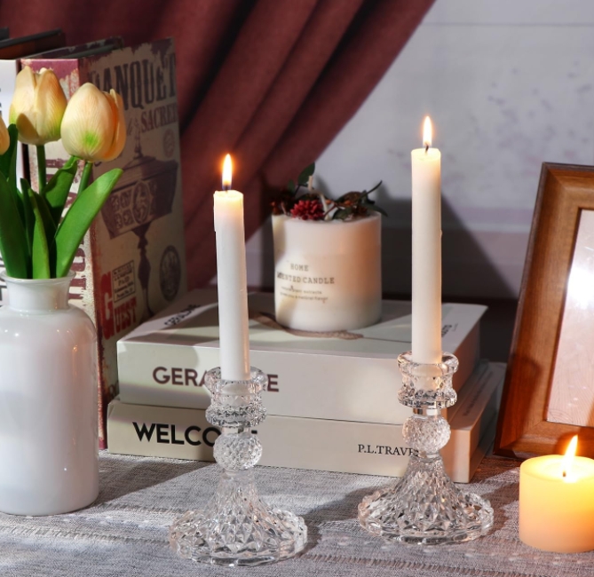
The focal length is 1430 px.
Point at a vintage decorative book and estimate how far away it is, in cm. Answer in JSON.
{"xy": [135, 206], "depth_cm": 111.6}
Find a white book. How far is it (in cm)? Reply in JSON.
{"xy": [315, 436], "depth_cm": 102.7}
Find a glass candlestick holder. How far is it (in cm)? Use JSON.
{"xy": [237, 490], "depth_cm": 92.4}
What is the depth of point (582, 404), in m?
1.011
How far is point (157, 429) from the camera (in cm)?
106.1
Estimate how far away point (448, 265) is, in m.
1.219
